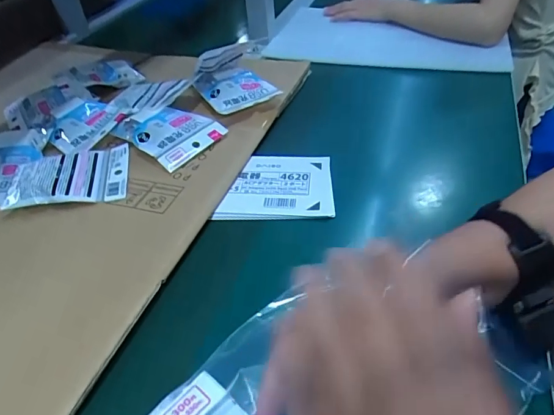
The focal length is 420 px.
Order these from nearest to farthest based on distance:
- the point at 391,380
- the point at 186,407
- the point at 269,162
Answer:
the point at 391,380, the point at 186,407, the point at 269,162

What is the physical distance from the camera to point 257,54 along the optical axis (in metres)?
0.81

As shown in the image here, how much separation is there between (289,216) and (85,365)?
0.37 m

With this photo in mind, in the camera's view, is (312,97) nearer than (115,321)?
No

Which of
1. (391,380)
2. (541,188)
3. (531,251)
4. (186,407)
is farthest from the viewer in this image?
(541,188)

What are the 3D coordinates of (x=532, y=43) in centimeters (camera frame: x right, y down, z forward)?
(48.1, -30.9, 79.8)

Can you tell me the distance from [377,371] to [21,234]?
53.1 centimetres

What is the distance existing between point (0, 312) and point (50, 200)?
212 millimetres

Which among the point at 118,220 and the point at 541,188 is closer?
the point at 541,188

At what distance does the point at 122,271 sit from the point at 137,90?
0.857 ft

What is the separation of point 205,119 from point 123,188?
0.14m

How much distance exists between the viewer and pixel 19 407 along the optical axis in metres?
0.55

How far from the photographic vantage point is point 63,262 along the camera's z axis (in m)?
0.55

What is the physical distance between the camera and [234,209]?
0.46m

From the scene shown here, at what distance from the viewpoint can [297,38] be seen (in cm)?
89.8

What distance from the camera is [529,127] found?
90.7cm

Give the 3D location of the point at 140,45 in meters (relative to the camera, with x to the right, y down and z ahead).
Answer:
(-0.409, -0.487, 1.252)

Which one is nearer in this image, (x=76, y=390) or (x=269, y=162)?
(x=269, y=162)

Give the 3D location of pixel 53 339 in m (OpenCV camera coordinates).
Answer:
(-0.306, 0.181, 0.568)

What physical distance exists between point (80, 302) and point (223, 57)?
0.40 m

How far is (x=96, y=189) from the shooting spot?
480 mm

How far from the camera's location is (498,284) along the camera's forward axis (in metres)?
0.29

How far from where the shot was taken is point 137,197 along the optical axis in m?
0.47
